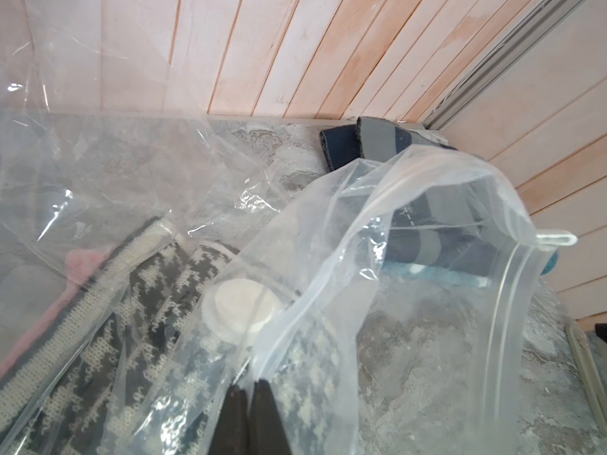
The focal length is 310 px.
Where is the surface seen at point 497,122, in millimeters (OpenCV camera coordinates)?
(372, -194, 679)

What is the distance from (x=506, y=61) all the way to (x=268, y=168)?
1.700 feet

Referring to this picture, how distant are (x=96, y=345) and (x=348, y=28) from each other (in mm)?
455

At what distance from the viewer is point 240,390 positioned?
0.085 m

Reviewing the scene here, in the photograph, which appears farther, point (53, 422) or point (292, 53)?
point (292, 53)

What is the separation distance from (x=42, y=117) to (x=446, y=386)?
1.734 feet

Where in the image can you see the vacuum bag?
[365, 224]

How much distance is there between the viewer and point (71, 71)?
0.289 metres

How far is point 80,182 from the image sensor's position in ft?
0.902

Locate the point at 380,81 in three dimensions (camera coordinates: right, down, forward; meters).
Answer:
(0.127, -0.238, 0.561)

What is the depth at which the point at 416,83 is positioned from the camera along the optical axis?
0.617 meters

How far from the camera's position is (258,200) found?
378 millimetres

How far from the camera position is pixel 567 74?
0.600 meters

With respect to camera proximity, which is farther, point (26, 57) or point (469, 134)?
point (469, 134)

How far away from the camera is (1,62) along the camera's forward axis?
24.9cm

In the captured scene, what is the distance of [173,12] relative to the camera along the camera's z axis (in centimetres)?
30.1

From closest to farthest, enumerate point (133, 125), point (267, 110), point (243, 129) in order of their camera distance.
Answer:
1. point (133, 125)
2. point (243, 129)
3. point (267, 110)

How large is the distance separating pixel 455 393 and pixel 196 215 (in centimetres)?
35.1
